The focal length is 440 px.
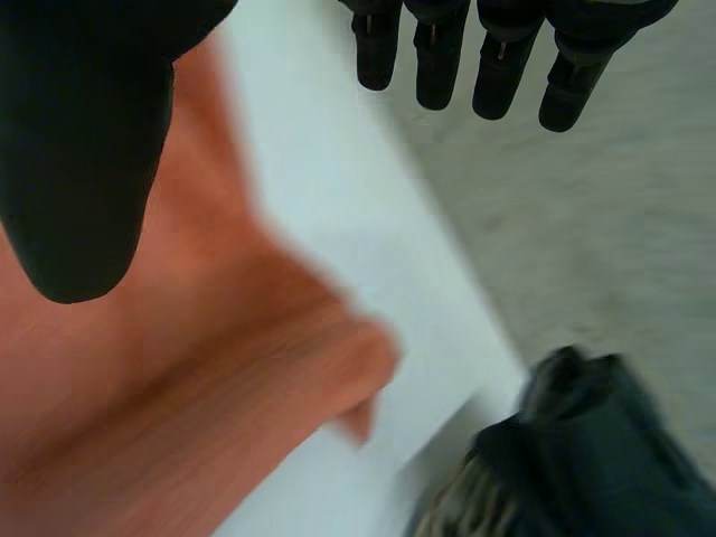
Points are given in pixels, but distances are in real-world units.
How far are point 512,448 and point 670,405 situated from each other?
0.451 meters

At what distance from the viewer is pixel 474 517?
0.933 feet

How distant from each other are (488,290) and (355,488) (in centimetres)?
45.8

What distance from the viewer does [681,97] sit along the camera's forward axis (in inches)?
21.38

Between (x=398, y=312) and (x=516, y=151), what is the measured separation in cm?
35.1

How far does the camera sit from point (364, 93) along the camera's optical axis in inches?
28.93

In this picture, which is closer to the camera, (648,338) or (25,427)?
(25,427)

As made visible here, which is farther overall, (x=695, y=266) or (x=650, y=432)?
(x=695, y=266)

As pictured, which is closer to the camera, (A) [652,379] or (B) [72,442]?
(B) [72,442]

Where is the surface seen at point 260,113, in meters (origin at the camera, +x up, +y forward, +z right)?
(0.159, 0.463, -0.099)

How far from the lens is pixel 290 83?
546 millimetres

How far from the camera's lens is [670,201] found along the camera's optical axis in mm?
558

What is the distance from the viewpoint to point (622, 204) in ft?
1.930

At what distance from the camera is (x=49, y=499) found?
0.188m

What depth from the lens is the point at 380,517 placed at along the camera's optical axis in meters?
0.320

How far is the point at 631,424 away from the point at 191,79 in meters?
0.429

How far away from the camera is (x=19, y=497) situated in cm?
18.6

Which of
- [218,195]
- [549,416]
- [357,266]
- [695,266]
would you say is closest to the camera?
[549,416]

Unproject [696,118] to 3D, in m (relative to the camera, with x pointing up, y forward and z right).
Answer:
(0.180, 0.536, 0.420)

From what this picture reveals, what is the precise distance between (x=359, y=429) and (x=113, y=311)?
20.0 cm

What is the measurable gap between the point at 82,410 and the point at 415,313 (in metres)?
0.346

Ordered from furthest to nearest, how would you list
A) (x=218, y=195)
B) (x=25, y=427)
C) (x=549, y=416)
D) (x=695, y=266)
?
(x=695, y=266) > (x=218, y=195) > (x=549, y=416) > (x=25, y=427)

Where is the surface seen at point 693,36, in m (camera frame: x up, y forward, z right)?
(0.278, 0.533, 0.413)
